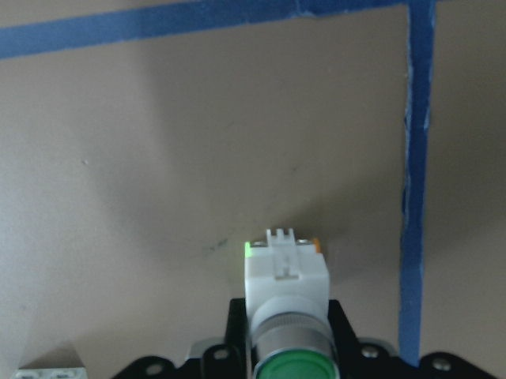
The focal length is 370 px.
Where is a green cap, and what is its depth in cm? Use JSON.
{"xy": [294, 363], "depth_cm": 10.9}
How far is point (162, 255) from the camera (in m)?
0.16
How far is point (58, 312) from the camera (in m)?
0.17
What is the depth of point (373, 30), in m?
0.13
